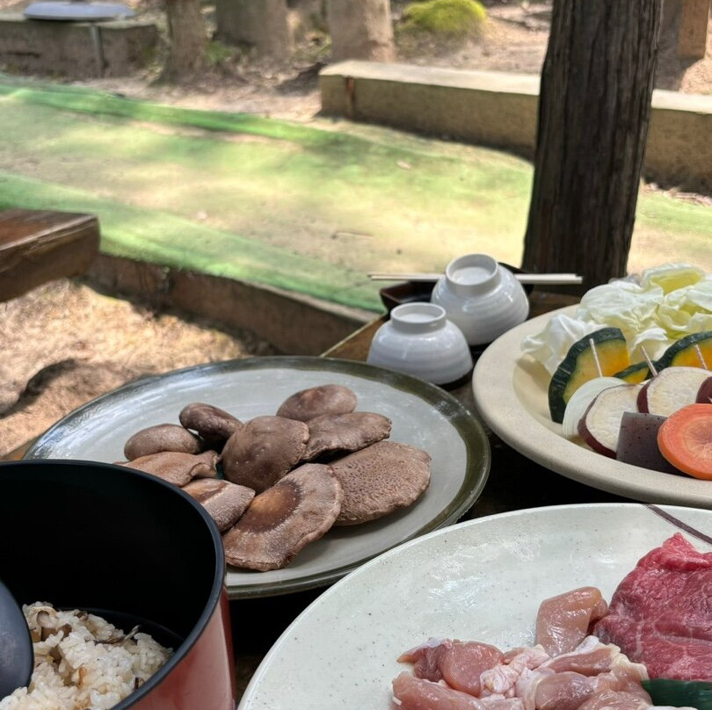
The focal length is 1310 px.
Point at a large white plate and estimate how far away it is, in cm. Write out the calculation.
Location: (264, 395)
Edges: (67, 416), (485, 476)
Apparent size = √((485 − 67)² + (476 − 416)²) = 422 px
True size ≈ 30.6 cm
Distance from the camera = focal length × true size ÷ apparent size = 1310 × 30.6 ÷ 422 = 95.0 cm
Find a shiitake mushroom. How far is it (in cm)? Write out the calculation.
Location: (285, 519)
Edges: (229, 563), (335, 477)
Apparent size = √((335 − 229)² + (563 − 477)²) = 136 px
True size ≈ 8.5 cm
Distance from the camera = focal length × true size ÷ apparent size = 1310 × 8.5 ÷ 136 = 81.9 cm
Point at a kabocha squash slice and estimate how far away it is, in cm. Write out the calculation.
Location: (586, 365)
Edges: (548, 402), (621, 332)
Apparent size = √((621 − 548)² + (402 − 332)²) = 101 px
True size ≈ 7.6 cm
Distance from the camera = focal length × true size ÷ apparent size = 1310 × 7.6 ÷ 101 = 98.6 cm
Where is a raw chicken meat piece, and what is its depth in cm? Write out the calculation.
Location: (454, 662)
Edges: (398, 659), (500, 662)
Apparent size = √((500 − 398)² + (662 − 659)²) = 102 px
True size ≈ 5.7 cm
Distance from the camera = focal length × true size ÷ apparent size = 1310 × 5.7 ÷ 102 = 73.2 cm
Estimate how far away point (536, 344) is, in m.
1.018
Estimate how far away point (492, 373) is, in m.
0.982
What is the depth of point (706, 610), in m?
0.755
